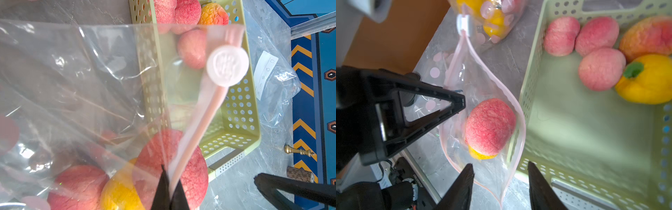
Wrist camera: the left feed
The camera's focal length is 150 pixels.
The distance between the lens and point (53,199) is 17cm.
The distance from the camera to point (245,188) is 41cm.
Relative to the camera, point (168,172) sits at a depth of 9cm.
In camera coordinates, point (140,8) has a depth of 20cm.
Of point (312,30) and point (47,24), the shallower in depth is point (47,24).
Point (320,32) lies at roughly 63cm from the camera.
